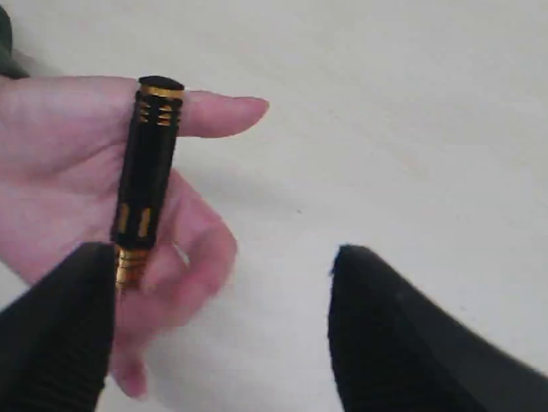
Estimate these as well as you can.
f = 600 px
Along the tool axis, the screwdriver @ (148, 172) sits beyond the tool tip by 8.6 centimeters.
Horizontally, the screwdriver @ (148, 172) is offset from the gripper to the left.
